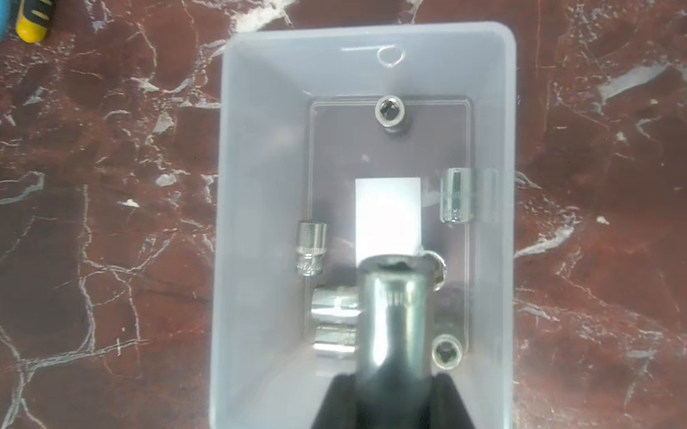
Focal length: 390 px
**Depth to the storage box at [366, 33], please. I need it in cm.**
13.7 cm

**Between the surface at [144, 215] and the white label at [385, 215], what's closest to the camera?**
The white label at [385, 215]

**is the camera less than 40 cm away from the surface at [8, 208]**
Yes

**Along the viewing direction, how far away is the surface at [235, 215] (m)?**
0.161 m

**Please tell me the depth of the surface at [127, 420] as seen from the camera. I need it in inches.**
10.2 in

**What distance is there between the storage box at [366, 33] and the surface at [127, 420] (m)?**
0.249 m

